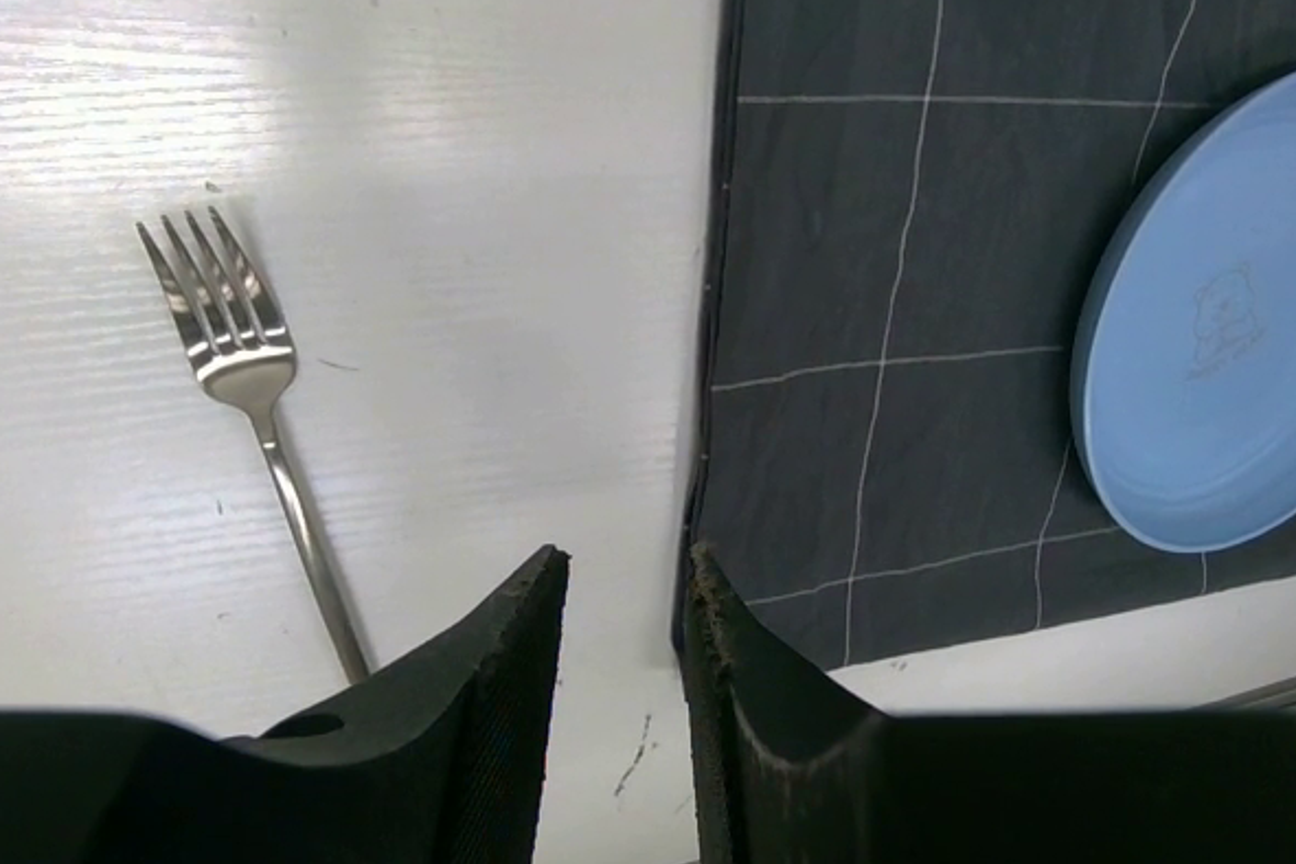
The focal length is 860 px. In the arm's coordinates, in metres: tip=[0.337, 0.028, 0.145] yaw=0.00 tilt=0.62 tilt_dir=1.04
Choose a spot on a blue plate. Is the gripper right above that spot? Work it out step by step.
Blue plate: at (1215, 334)
Where the gripper would land: (491, 373)
Gap right in the image ~ 0.306 m
Gap up in the image ~ -0.008 m (measured in the arm's xy plane; from this camera angle, the point appears above the landing spot)
Image right, in the arm's axes = (cos(yaw), sin(yaw)) = (cos(0.00), sin(0.00)) = (1.000, 0.000)
Image up, in the arm's axes = (-sin(yaw), cos(yaw)) = (0.000, 1.000)
Move = gap right * image right + gap up * image up = 0.306 * (1.000, 0.000) + (-0.008) * (0.000, 1.000) = (0.306, -0.008) m
Goal = tip + move = (0.337, 0.028) + (0.306, -0.008) = (0.643, 0.020) m
Length of the move = sqrt(0.306**2 + (-0.008)**2) = 0.306 m
Lined up (within 0.02 m)? 0.306 >= 0.02, so no
